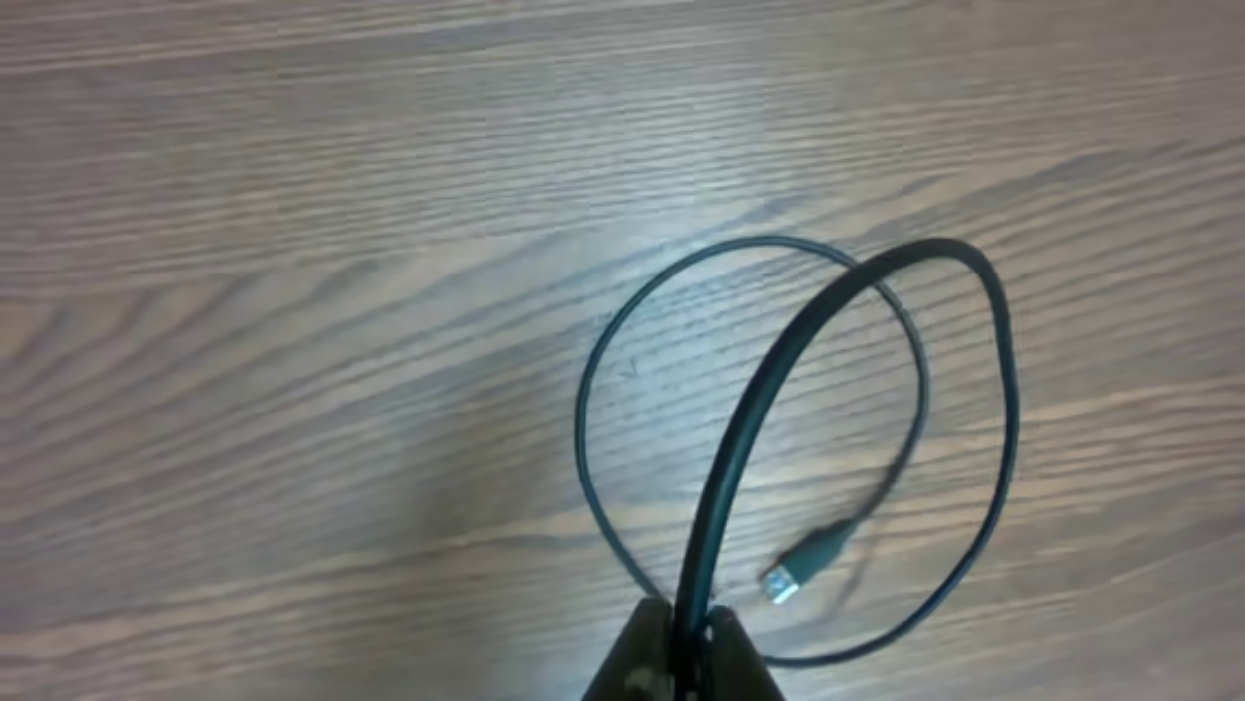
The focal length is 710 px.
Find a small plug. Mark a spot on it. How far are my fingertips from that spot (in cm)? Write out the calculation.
Where the fingertips would meet: pixel (689, 637), depth ≈ 9.5 cm
Small plug: pixel (807, 558), depth ≈ 31.6 cm
Ahead = object depth - fingertip depth = 31.6 - 9.5 = 22.1 cm
Right of the fingertips ≈ 5.1 cm
Down from the fingertips ≈ 4.3 cm
Straight-line distance = √(ahead² + right² + down²) = √(22.1² + 5.1² + 4.3²) = 23.1 cm
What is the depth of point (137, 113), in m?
0.277
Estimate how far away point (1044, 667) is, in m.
0.342
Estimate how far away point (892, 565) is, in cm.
32.9
